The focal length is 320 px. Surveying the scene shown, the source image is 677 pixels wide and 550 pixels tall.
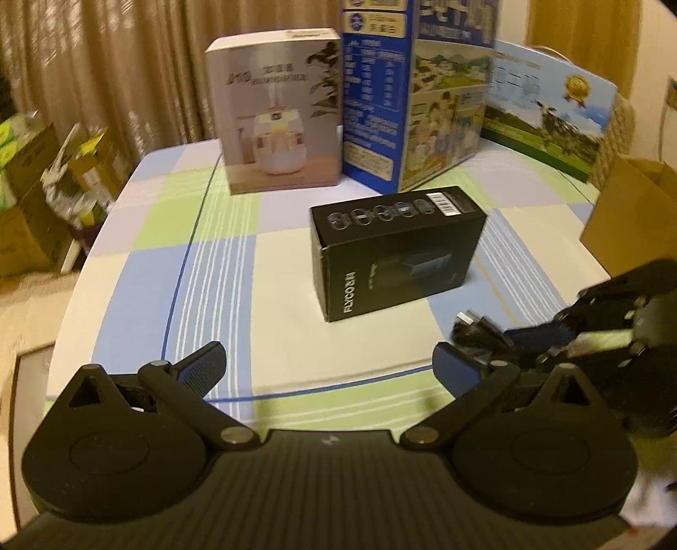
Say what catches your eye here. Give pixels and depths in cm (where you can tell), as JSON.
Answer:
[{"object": "tall blue milk carton", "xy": [413, 85], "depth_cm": 26.1}, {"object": "white humidifier box", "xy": [282, 114], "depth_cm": 30.2}, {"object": "brown cardboard box", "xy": [626, 220]}, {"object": "black FLYCO box", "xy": [398, 250], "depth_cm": 20.4}]

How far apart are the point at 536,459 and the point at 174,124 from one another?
1494mm

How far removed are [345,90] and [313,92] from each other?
0.154ft

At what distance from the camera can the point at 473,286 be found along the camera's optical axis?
264mm

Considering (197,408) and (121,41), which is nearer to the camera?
(197,408)

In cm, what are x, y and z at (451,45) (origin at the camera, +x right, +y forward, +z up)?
(13.2, 26.1, 24.3)

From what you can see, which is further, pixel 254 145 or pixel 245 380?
pixel 254 145

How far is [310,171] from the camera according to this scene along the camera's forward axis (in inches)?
14.04

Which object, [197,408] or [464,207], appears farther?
[464,207]

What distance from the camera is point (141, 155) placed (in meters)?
1.204

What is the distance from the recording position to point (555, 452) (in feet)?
0.145

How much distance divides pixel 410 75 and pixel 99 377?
31.6 cm

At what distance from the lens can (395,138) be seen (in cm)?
30.4

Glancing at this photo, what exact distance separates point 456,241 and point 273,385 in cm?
16.5

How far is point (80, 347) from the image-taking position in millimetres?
212

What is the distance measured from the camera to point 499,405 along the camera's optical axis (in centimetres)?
7.2

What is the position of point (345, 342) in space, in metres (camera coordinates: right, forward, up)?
(0.011, 0.229, -0.054)

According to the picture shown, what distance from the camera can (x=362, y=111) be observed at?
0.315 meters
